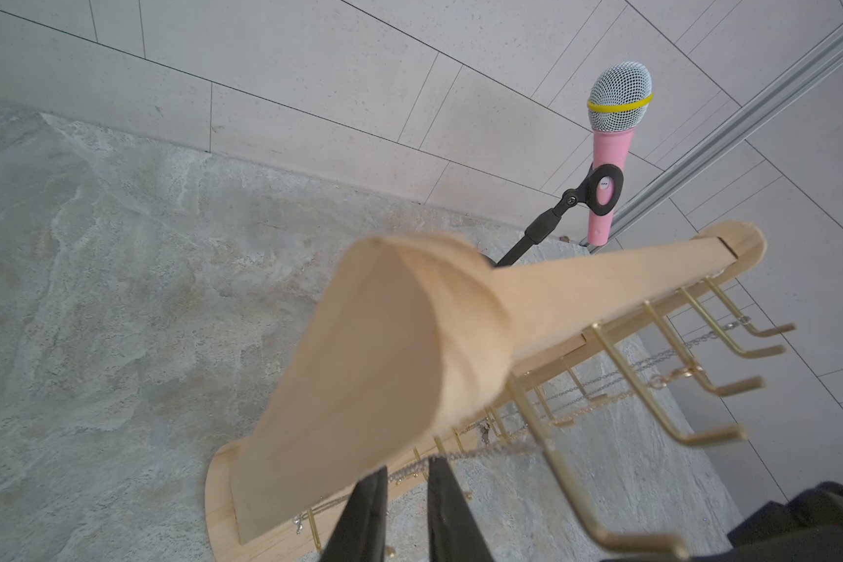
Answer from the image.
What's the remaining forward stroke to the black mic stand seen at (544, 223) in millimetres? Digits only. 323
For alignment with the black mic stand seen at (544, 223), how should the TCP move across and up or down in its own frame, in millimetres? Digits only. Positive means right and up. (165, -33)
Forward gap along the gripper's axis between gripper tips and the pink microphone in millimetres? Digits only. 263
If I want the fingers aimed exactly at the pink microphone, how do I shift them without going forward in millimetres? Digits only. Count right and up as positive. (185, 93)
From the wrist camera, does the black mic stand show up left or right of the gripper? right
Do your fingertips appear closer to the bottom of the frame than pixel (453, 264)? yes
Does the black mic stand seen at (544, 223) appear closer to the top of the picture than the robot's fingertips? yes
